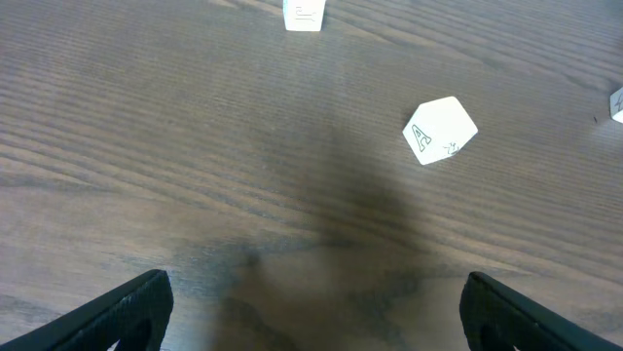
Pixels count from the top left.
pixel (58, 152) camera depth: 7 in.
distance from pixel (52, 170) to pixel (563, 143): 14 in.
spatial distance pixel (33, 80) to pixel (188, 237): 6 in.
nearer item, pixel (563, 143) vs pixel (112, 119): Pixel (112, 119).
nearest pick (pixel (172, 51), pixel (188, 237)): Pixel (188, 237).
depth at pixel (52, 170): 7 in.
